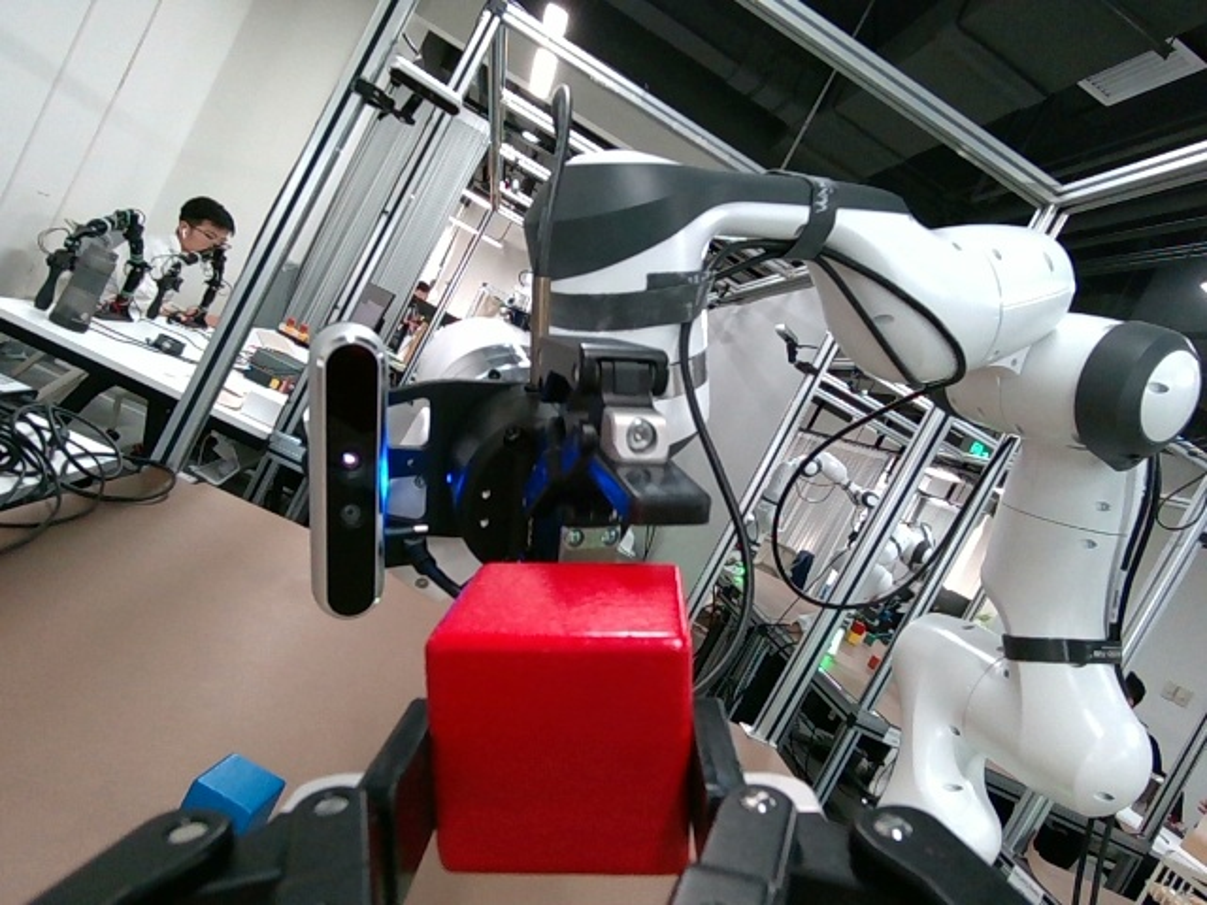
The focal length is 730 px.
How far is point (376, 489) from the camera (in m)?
0.266
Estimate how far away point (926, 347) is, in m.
0.484
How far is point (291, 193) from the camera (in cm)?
108.6
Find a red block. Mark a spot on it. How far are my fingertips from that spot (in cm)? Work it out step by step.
Where the fingertips would meet: pixel (563, 737), depth ≈ 16.4 cm
Red block: pixel (559, 664), depth ≈ 13.9 cm
Ahead = object depth − fingertip depth = 13.9 − 16.4 = -2.5 cm
Right of the fingertips ≈ 0.1 cm
Down from the fingertips ≈ -2.3 cm
Distance = √(ahead² + right² + down²) = √((-2.5)² + 0.1² + (-2.3)²) = 3.4 cm
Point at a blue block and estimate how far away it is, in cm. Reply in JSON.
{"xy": [236, 787], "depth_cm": 52.1}
